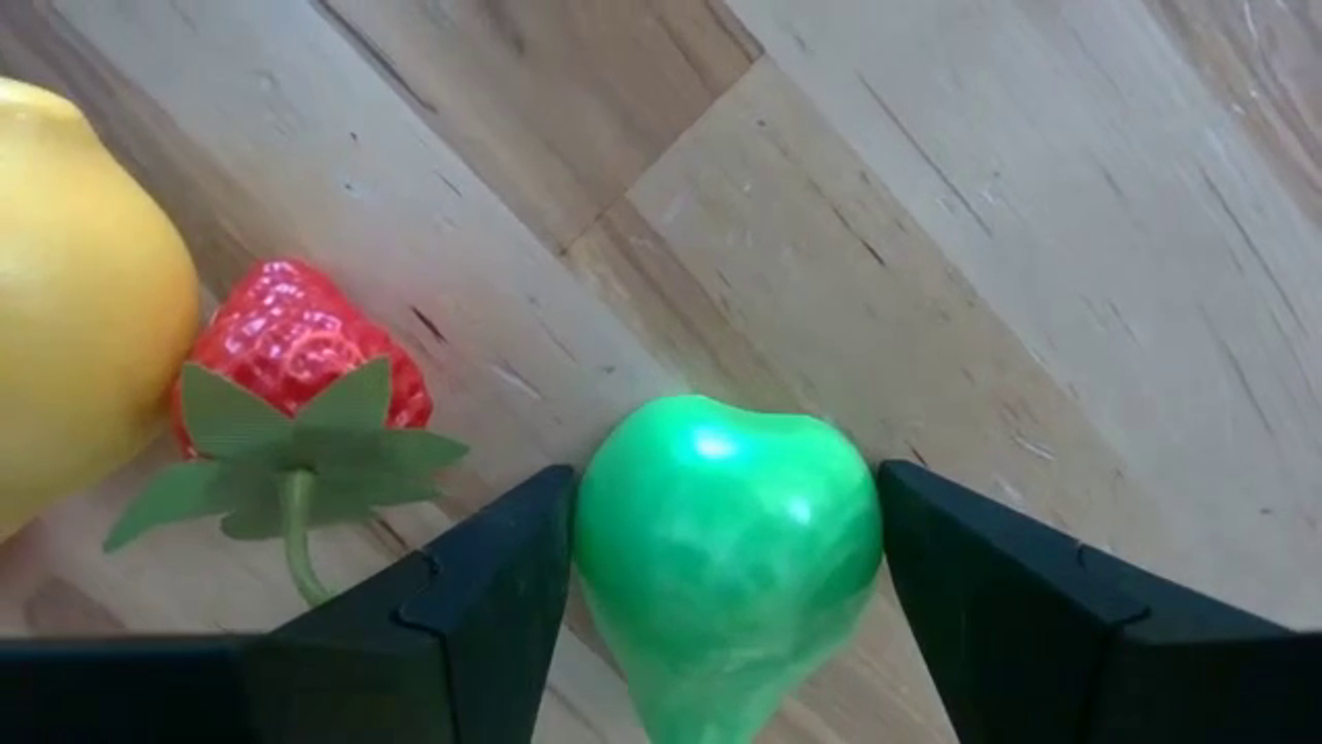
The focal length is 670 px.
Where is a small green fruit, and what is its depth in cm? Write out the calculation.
Pixel: (721, 540)
Edge pixels: (581, 569), (876, 569)
Apparent size = 876 - 581 = 295 px
Physical size ≈ 4.2 cm
Depth = focal length × physical size / apparent size = 670 × 4.2 / 295 = 9.5 cm
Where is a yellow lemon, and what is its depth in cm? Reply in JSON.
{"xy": [75, 311], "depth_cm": 7.0}
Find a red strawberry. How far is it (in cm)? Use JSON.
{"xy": [310, 362], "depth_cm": 7.3}
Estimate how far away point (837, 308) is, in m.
0.10
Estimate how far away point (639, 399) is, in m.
0.10
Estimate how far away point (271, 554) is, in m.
0.11
